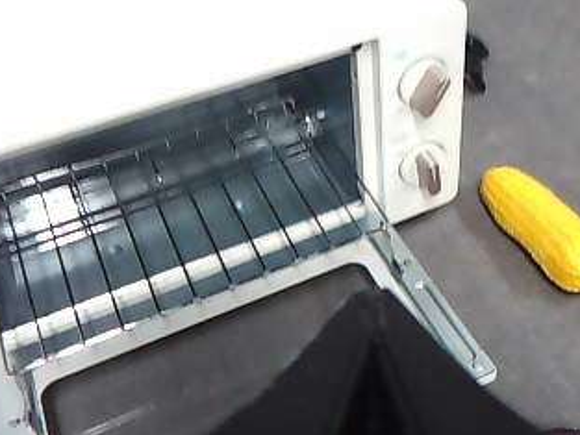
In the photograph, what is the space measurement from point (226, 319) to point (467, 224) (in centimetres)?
19.9

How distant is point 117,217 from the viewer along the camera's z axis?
2.128 feet

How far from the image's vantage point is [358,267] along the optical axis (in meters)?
0.63

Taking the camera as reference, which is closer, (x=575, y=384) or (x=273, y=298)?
(x=575, y=384)

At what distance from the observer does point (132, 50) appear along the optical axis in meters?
0.51

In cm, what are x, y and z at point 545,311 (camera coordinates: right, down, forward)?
(18.2, 6.8, 59.4)

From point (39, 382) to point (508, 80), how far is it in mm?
482

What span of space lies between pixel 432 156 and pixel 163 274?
0.20 metres

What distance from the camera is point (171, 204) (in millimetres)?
653

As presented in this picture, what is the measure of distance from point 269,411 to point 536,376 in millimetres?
503

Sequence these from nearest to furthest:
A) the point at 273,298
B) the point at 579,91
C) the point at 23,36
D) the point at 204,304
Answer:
the point at 23,36 → the point at 204,304 → the point at 273,298 → the point at 579,91

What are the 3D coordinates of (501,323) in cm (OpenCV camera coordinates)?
(14.9, 7.5, 59.2)

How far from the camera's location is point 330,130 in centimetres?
63.6

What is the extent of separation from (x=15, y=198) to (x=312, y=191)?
0.23 meters

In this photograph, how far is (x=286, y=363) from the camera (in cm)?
59.1

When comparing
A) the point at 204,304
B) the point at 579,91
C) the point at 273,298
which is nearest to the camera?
the point at 204,304

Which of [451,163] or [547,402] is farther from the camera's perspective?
[451,163]

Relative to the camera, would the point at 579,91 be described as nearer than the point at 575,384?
No

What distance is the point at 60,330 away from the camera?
22.65 inches

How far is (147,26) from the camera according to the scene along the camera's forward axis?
0.52 meters

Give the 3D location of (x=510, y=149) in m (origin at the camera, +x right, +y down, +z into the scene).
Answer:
(0.190, -0.059, 0.710)

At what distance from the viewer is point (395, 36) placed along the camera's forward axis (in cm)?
50.5

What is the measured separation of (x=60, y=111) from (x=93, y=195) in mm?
196
